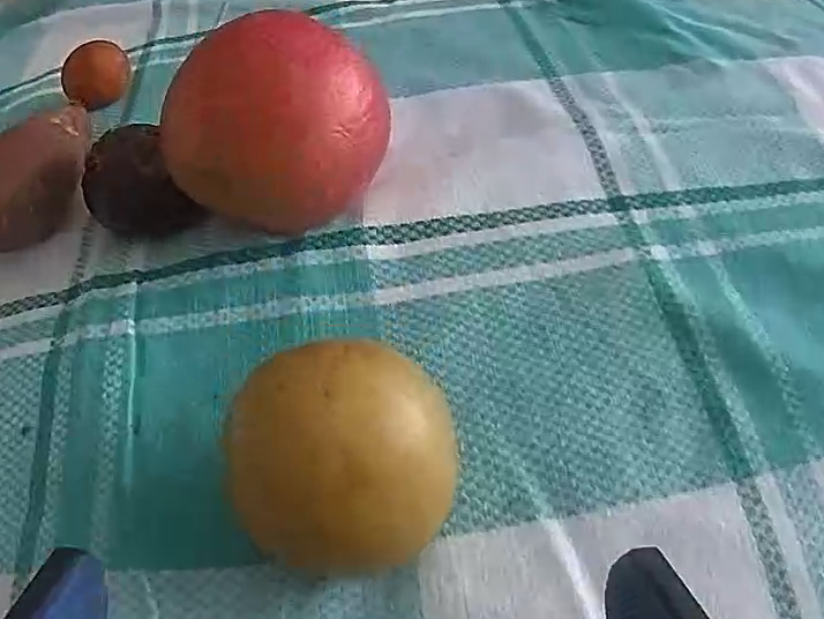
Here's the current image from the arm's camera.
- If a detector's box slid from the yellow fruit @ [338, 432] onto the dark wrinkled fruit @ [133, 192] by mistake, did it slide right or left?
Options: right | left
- left
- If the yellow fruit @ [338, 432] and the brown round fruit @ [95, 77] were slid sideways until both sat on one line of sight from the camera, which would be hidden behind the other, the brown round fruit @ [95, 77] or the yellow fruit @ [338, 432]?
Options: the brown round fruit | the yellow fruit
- the brown round fruit
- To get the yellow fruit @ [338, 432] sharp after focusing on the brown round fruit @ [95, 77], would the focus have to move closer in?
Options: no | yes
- yes
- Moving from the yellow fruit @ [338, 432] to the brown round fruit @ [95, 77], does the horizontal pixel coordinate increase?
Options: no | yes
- no
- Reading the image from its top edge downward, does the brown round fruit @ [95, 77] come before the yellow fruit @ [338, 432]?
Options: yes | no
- yes
